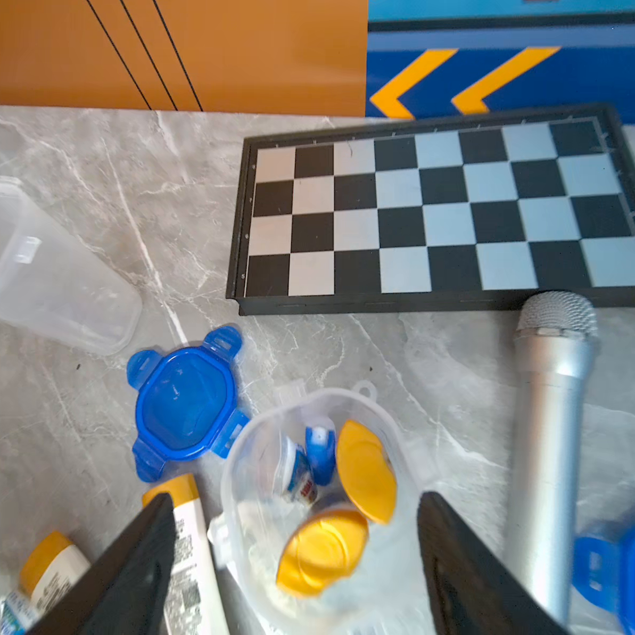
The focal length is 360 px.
**Can you tell me the distance from the gripper's fingers to the silver microphone near (x=547, y=438), in metres? Roughly is fine.**
0.20 metres

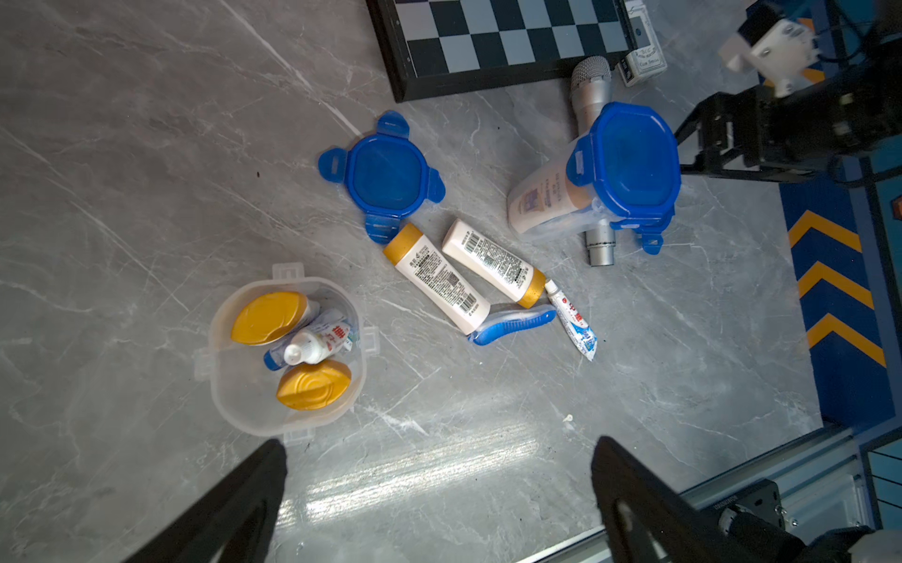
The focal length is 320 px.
**Can you tell me the distance from the gripper's fingers to the loose toothbrush near (x=513, y=324), in metres? Roughly is fine.**
0.26 metres

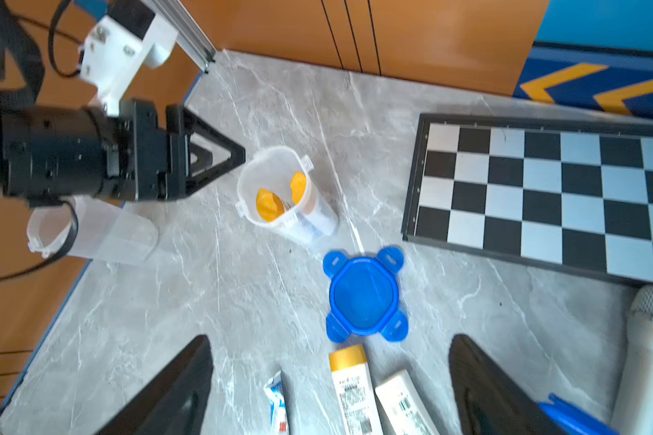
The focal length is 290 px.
**Can you tell me the distance from the gripper's fingers to the loose blue lid near (x=364, y=295), in metres? Roughly is fine.**
0.28 metres

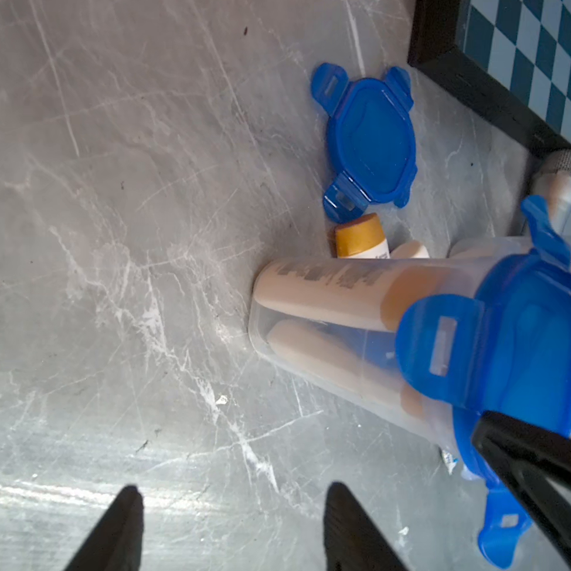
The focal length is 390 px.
**Can you tell me the distance from the gripper's fingers to the bottle near (x=325, y=287), in metres? Roughly is fine.**
0.12 metres

